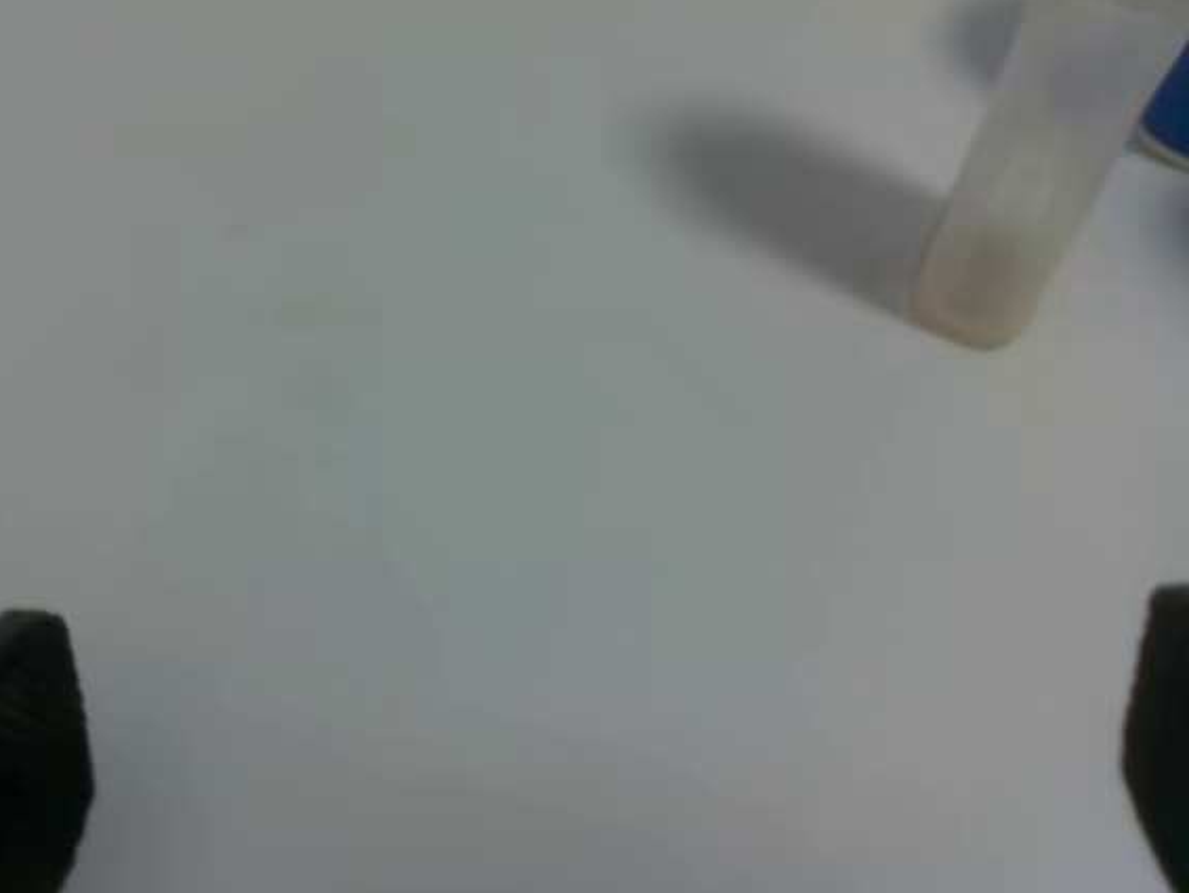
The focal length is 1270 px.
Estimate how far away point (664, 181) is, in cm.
48.1
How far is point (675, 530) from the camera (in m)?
0.386
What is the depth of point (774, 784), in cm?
33.9
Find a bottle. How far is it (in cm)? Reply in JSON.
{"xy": [1043, 141], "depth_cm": 37.4}
